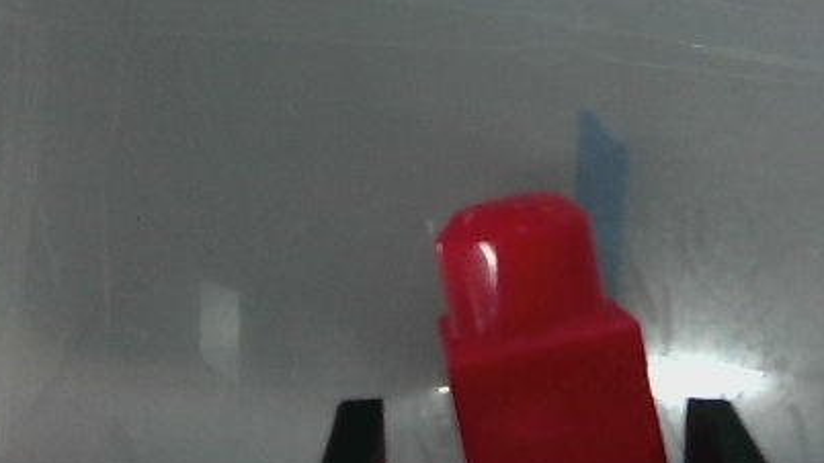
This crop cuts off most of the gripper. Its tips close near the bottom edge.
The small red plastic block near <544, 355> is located 0.021 m from the end effector's fingertips.
